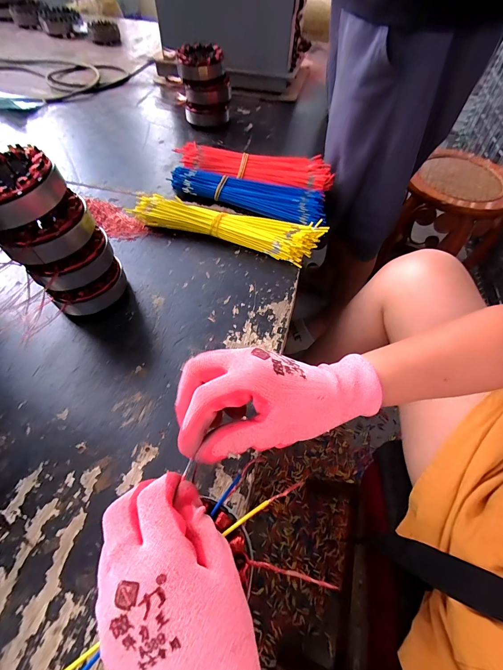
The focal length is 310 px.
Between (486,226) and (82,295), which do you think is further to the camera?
(486,226)

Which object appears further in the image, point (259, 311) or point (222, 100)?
point (222, 100)

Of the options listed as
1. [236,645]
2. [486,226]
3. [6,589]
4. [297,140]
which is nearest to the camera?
[236,645]

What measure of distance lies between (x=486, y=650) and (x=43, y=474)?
39.3 cm

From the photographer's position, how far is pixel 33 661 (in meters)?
0.212

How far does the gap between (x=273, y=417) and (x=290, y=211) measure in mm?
355

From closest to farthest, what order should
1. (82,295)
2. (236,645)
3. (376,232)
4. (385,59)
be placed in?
1. (236,645)
2. (82,295)
3. (385,59)
4. (376,232)

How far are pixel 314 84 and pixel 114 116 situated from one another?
0.484m

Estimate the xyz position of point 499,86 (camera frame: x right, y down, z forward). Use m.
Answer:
(0.855, -0.860, 1.086)

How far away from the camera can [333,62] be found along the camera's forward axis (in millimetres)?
512

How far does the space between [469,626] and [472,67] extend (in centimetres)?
63.6

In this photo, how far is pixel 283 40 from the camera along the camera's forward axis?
73.9 centimetres

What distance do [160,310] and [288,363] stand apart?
211 mm

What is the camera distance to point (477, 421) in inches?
15.11

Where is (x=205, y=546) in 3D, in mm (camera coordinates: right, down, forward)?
(-28, 129, 191)

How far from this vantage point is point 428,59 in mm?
399

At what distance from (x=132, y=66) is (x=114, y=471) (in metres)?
1.065

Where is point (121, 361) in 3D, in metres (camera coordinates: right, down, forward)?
(-0.143, 0.029, 0.344)

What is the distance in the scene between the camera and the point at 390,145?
1.591 ft

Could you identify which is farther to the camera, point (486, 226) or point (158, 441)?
point (486, 226)

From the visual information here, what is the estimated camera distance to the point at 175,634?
6.02 inches

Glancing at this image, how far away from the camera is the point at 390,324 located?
453mm

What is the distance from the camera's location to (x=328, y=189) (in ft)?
1.723
